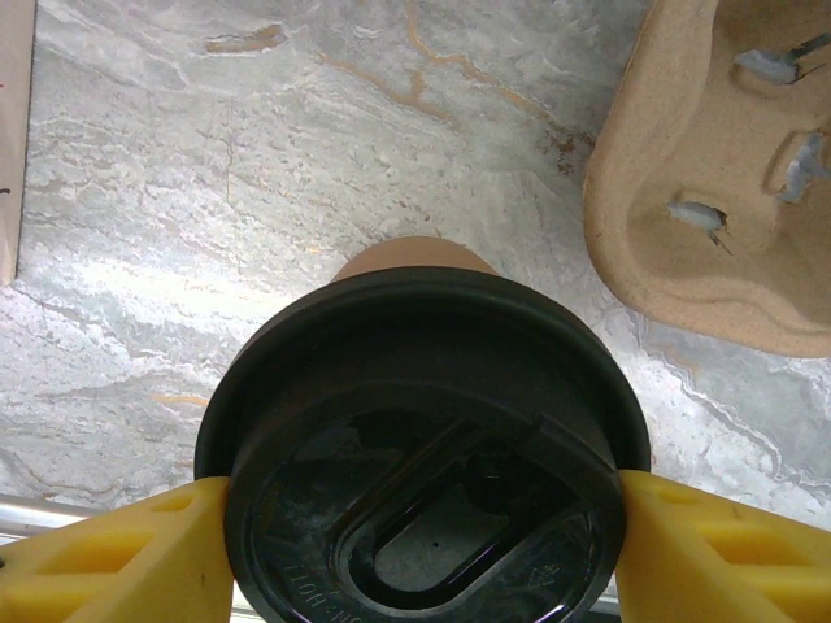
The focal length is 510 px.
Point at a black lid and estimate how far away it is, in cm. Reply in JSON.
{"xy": [422, 434], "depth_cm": 7.6}
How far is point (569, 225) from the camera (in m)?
0.173
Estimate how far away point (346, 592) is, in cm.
8.7
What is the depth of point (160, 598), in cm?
6.6
